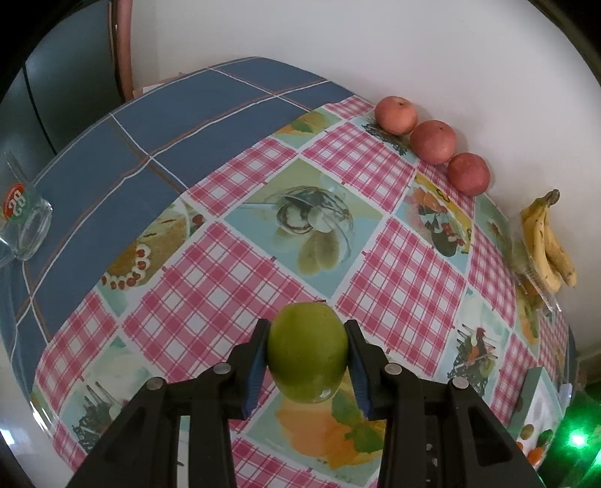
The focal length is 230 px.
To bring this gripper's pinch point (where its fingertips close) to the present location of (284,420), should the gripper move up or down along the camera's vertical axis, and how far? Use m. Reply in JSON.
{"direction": "down", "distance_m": 0.077}

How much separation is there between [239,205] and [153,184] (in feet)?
0.321

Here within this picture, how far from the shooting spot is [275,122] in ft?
0.846

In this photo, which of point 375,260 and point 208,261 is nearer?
point 208,261

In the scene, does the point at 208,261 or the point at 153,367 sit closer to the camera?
the point at 153,367

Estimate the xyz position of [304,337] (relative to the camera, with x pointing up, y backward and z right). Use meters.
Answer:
(-0.030, -0.092, 0.000)

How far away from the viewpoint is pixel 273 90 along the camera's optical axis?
29.9 cm

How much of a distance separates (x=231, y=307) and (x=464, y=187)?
14.12 inches

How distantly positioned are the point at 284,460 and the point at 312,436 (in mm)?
29

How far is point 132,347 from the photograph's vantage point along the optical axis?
129 millimetres

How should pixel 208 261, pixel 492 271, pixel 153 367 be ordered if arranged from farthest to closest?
pixel 492 271
pixel 208 261
pixel 153 367

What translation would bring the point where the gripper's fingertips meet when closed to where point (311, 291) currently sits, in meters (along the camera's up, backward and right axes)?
(0.013, -0.050, 0.006)

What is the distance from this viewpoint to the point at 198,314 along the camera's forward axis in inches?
6.05

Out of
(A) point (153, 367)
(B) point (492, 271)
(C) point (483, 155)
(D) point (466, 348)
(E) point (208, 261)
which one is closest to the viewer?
(A) point (153, 367)

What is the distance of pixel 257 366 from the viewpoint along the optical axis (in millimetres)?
84

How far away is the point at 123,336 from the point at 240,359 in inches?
4.89

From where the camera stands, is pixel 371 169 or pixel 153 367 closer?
pixel 153 367

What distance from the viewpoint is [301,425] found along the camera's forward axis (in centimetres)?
13.8

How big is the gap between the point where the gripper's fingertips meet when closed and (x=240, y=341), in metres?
0.055

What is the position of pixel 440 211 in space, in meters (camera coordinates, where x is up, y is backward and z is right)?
(0.067, -0.254, 0.175)

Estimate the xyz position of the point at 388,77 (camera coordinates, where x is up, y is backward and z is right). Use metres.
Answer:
(0.344, -0.302, 0.155)

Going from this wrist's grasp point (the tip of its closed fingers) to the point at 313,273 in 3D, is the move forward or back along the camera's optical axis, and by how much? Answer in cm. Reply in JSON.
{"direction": "forward", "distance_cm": 5.6}

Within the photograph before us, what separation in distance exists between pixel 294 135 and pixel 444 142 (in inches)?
8.74

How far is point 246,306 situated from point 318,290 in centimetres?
5.7

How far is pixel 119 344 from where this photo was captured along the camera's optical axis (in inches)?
4.97

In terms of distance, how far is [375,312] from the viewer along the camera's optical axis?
18.6 cm

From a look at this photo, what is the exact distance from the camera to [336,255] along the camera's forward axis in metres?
0.199
